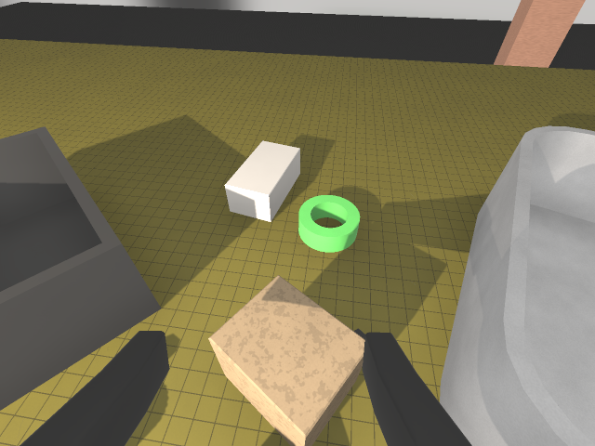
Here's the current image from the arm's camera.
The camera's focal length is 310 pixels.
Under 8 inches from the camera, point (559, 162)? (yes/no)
no
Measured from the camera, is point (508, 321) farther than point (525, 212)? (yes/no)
no
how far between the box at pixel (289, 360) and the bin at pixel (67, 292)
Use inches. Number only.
4.8
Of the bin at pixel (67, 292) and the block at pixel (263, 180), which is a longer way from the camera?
block
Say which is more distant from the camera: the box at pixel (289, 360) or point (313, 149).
point (313, 149)
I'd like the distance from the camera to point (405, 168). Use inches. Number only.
13.5
